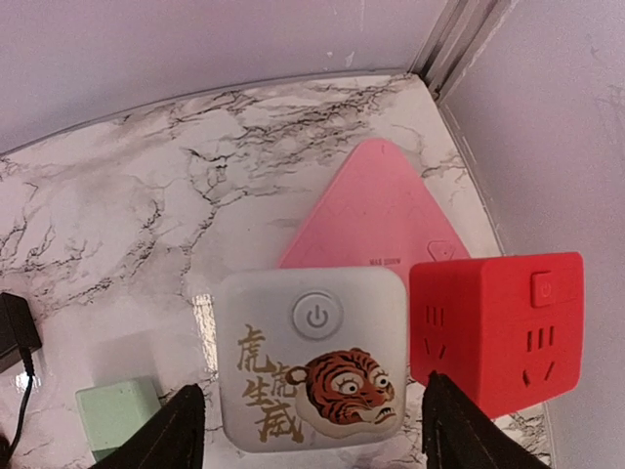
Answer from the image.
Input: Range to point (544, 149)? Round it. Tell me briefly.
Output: It's 0.19 m away.
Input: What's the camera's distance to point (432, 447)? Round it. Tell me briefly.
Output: Estimated at 0.08 m.
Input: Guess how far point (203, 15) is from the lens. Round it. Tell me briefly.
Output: It's roughly 0.17 m from the lens.
